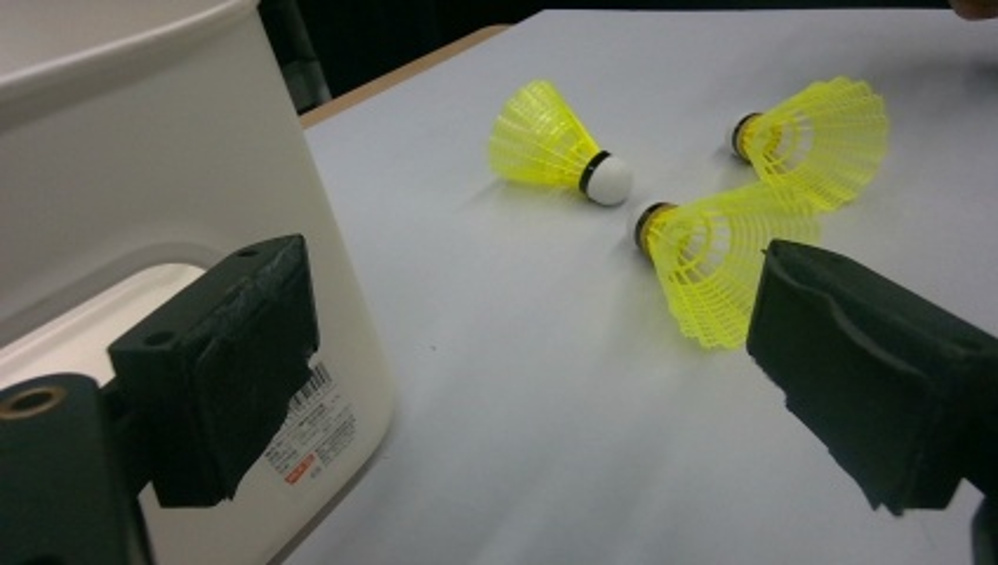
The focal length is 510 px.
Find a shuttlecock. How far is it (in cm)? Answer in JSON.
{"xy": [544, 154], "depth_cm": 29.0}
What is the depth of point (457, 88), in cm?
49.2
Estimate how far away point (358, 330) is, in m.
0.159
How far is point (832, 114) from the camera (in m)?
0.255
